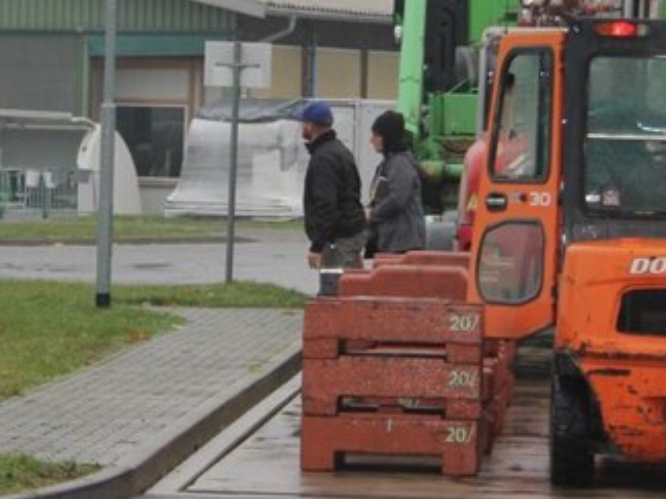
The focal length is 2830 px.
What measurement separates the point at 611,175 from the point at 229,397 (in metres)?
3.67

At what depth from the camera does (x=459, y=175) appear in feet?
82.2

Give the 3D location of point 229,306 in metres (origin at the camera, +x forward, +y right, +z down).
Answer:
(27.77, -1.02, 0.56)

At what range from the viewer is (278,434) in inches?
699

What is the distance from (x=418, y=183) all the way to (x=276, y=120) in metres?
31.4

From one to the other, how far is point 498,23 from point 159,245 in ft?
64.7

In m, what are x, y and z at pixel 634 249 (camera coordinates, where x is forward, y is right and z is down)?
(14.98, 1.58, 0.00)

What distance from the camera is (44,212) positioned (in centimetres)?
5424

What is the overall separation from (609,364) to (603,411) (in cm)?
26

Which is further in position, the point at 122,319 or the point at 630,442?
the point at 122,319

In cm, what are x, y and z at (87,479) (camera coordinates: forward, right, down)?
(1412, -123, 115)

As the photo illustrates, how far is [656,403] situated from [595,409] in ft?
1.51

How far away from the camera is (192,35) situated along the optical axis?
58.7 meters

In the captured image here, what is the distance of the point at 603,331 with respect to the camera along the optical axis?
585 inches

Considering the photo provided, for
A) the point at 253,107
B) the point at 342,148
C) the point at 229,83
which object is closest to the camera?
the point at 342,148

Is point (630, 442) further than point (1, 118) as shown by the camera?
No

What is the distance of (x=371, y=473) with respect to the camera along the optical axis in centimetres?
1595

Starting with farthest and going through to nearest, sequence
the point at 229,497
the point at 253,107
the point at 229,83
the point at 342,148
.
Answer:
the point at 253,107 → the point at 229,83 → the point at 342,148 → the point at 229,497

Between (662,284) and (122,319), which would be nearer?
(662,284)

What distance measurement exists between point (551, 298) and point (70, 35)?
1702 inches

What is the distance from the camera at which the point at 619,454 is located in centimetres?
1535

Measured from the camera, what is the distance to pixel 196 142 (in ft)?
179

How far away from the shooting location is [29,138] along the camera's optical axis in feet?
188
